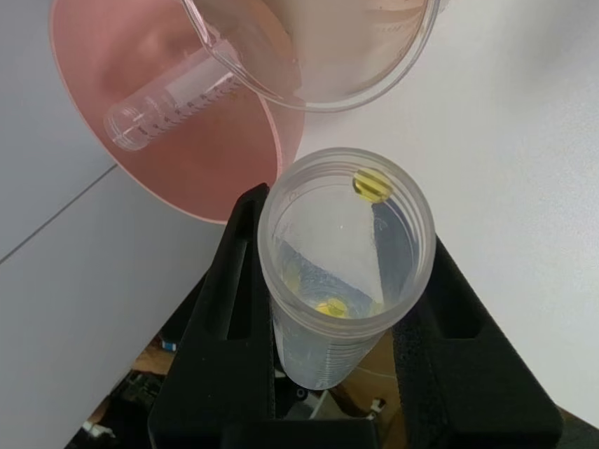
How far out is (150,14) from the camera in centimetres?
25.3

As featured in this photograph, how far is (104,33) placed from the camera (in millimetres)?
252

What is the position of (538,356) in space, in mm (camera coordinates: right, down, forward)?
(178, 98, 342)

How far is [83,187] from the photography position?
418 millimetres

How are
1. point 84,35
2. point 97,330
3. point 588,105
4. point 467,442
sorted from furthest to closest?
1. point 97,330
2. point 84,35
3. point 588,105
4. point 467,442

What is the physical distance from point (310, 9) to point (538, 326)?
0.854ft

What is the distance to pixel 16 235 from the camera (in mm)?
369

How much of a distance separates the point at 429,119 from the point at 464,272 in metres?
0.123

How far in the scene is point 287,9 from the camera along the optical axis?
0.249 meters

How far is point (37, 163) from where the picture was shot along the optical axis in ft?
1.159

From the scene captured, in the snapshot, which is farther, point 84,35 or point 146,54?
point 146,54

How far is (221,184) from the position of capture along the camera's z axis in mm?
293

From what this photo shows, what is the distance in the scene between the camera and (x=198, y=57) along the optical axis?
9.82 inches

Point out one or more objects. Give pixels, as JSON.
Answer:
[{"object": "beaker", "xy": [326, 37]}]

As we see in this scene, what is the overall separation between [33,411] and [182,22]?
1.541 ft

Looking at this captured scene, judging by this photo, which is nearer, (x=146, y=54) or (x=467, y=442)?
(x=467, y=442)

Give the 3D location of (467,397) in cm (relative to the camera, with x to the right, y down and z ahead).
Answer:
(2.5, 2.6, 6.8)

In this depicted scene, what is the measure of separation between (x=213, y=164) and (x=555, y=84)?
0.200m
